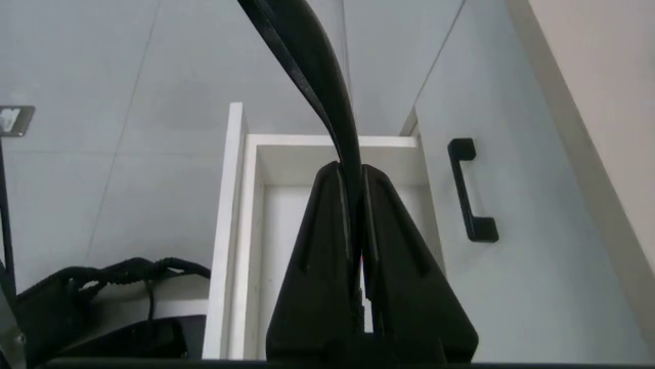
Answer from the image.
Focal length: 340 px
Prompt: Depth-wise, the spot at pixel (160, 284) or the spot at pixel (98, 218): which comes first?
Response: The spot at pixel (160, 284)

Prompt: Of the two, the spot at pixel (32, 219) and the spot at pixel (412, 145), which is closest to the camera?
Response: The spot at pixel (412, 145)

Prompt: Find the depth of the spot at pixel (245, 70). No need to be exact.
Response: Roughly 117 cm

